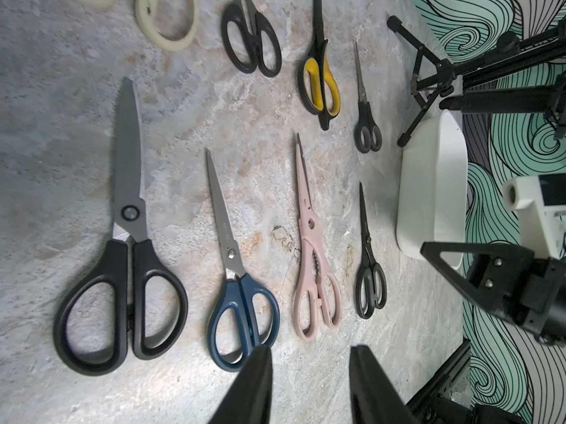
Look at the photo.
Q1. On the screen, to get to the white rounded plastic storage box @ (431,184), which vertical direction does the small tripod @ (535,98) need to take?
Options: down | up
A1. down

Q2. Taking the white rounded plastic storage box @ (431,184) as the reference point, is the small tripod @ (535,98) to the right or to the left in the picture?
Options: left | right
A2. right

